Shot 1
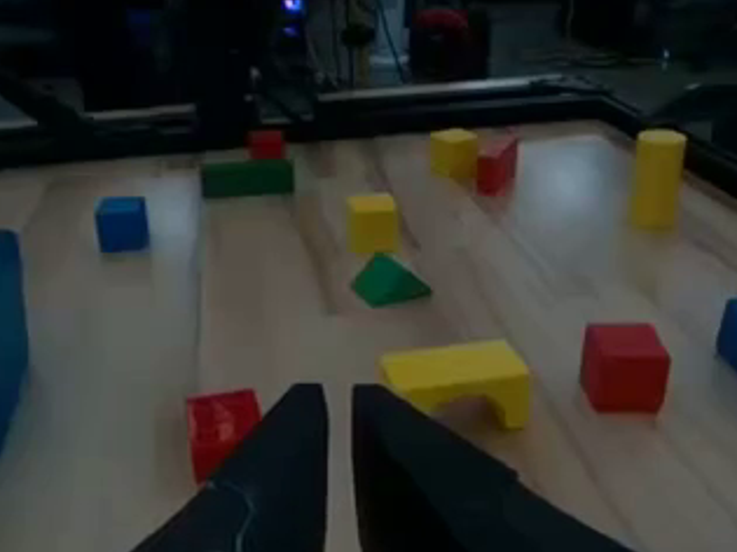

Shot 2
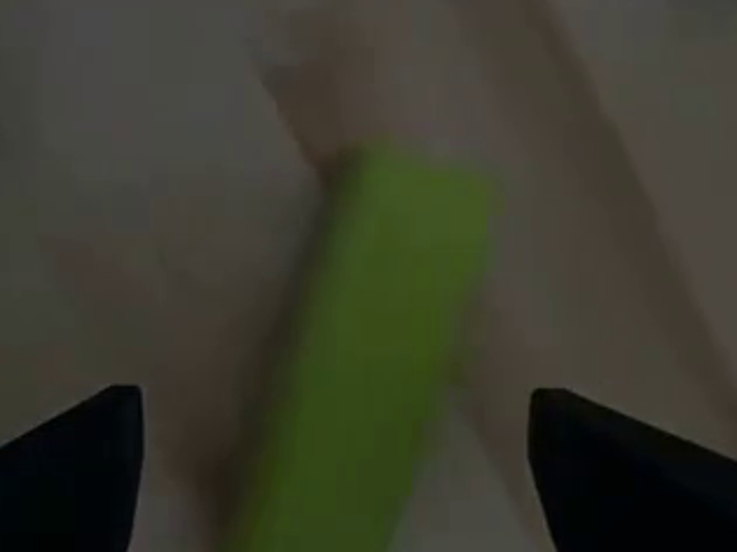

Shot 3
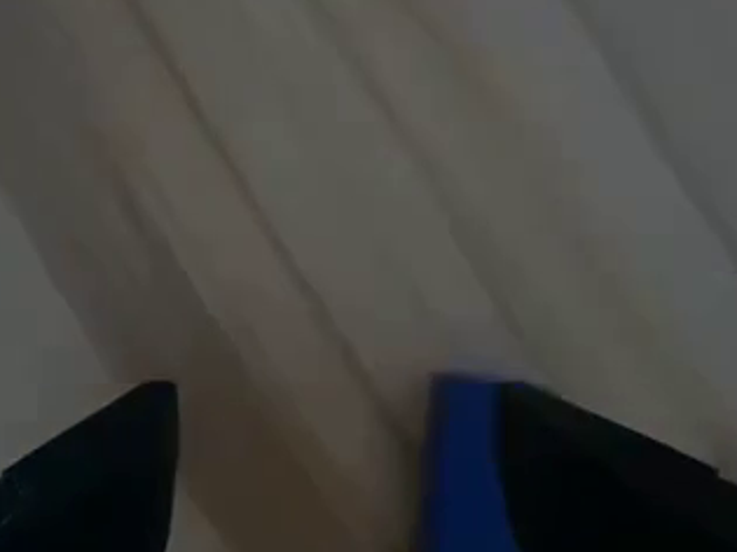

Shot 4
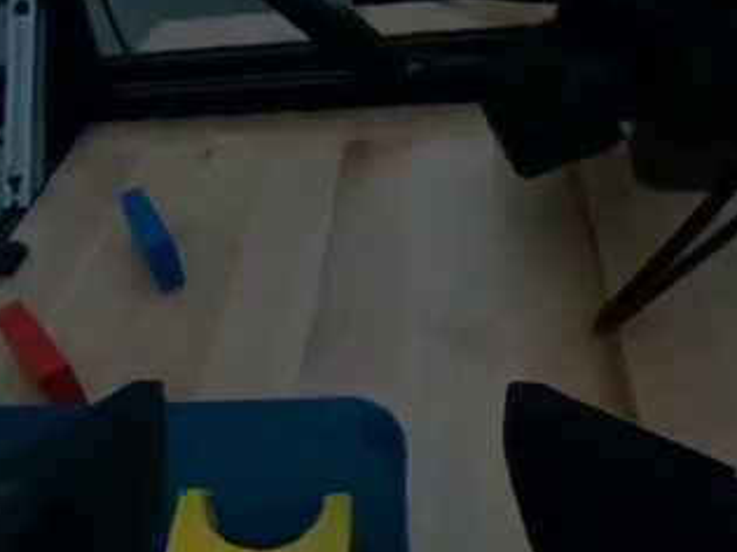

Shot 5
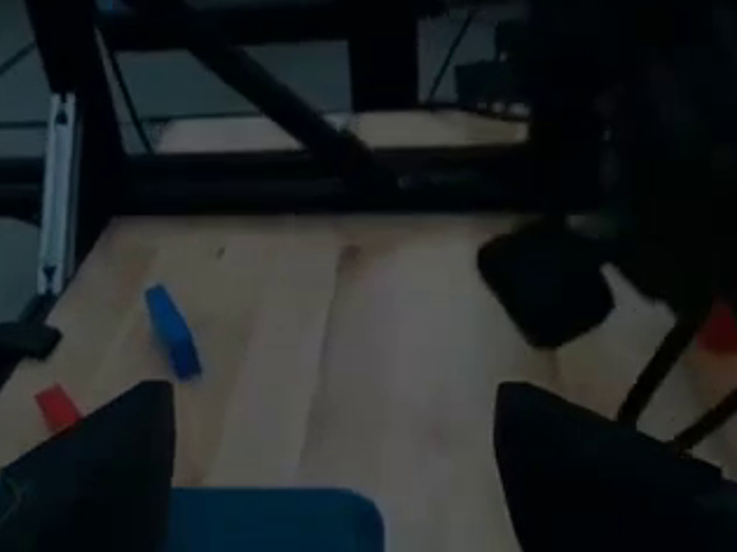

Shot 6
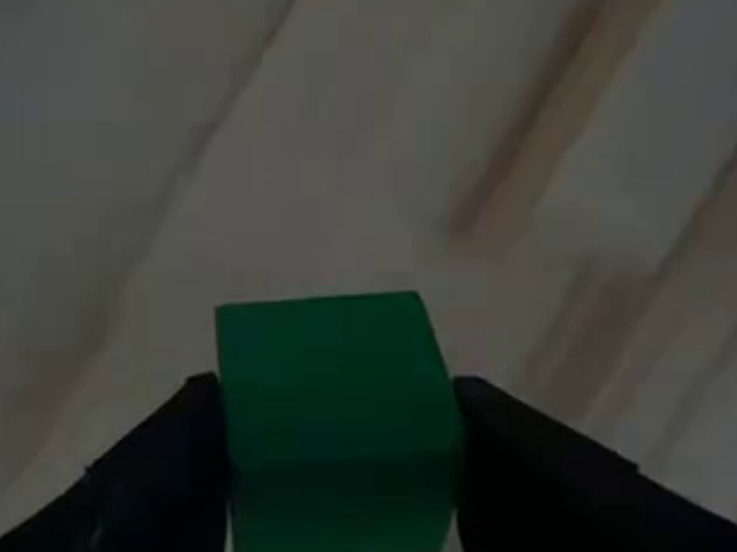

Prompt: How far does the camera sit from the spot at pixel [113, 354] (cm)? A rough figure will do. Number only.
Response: 22

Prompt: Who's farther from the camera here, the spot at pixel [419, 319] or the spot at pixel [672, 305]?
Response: spot at pixel [672, 305]

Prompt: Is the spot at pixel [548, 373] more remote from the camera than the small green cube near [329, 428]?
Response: yes

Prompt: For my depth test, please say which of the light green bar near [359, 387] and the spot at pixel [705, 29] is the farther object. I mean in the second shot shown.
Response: spot at pixel [705, 29]

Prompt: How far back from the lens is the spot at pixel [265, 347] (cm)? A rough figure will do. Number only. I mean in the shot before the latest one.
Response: 47

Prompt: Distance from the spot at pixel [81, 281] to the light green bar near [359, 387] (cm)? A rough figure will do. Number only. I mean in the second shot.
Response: 5

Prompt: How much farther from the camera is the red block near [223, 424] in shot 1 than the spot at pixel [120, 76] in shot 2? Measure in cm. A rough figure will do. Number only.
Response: 20

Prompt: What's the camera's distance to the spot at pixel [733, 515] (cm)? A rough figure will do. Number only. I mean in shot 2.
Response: 7

